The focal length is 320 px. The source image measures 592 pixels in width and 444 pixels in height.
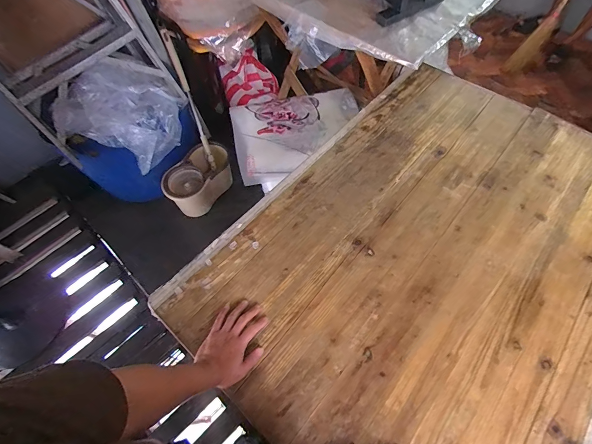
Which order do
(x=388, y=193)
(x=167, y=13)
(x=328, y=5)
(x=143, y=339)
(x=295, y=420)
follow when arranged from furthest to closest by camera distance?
(x=167, y=13) → (x=143, y=339) → (x=328, y=5) → (x=388, y=193) → (x=295, y=420)

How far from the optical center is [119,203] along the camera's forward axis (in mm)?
1742

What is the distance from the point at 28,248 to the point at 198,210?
3.014 feet

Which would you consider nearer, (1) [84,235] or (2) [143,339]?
(2) [143,339]

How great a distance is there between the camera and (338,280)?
724 millimetres

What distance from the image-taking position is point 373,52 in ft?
3.397

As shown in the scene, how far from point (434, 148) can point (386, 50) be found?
1.237 ft

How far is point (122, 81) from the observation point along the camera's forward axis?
4.388ft

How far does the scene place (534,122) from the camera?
3.116 ft

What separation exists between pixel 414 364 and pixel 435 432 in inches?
4.58

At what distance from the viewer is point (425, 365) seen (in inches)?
25.00

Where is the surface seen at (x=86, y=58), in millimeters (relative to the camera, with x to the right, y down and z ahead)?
(-766, -598, 1166)

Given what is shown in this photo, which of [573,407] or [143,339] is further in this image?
[143,339]

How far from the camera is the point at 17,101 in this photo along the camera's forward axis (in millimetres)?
1148

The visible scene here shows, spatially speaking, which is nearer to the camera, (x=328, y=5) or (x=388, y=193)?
(x=388, y=193)

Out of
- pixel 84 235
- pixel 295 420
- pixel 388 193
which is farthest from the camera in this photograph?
pixel 84 235

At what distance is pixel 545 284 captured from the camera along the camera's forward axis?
28.05 inches

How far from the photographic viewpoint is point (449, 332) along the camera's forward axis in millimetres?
664

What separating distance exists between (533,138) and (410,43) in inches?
18.44

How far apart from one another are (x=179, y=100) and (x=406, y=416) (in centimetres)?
139.8

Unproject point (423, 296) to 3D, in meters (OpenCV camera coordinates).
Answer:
(0.281, 0.165, 0.701)

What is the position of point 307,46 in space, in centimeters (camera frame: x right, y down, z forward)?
(4.2, -66.4, 120.2)

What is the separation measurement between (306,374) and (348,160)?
0.566m
